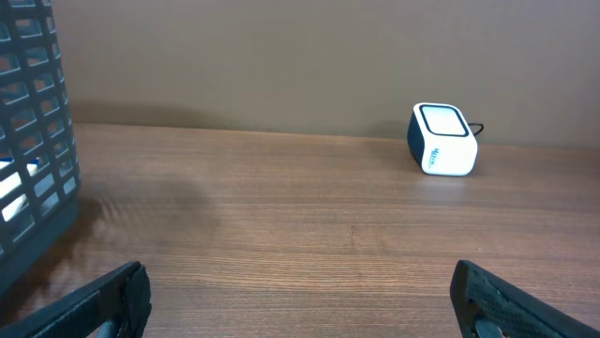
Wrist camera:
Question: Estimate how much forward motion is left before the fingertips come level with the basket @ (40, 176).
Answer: approx. 0.184m

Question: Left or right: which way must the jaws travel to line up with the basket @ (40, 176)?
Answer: left

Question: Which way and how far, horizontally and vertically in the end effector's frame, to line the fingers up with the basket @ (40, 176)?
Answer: 0.248m left, 0.060m down

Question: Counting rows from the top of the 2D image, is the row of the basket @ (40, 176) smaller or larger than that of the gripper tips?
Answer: smaller

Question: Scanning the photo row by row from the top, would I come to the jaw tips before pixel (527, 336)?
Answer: yes

